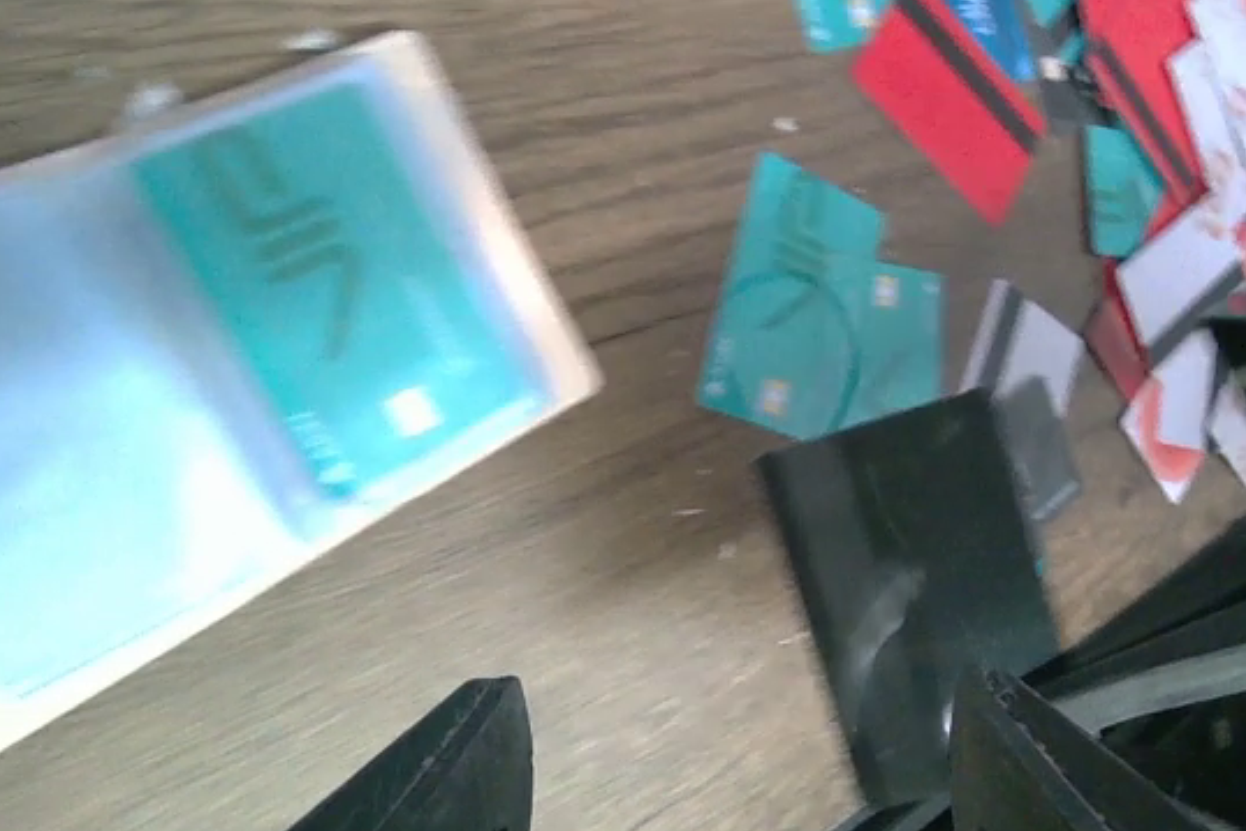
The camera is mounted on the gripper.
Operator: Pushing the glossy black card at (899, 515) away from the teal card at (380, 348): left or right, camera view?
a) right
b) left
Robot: a
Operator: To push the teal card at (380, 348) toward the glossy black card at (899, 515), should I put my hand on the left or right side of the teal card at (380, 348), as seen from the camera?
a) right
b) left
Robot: b
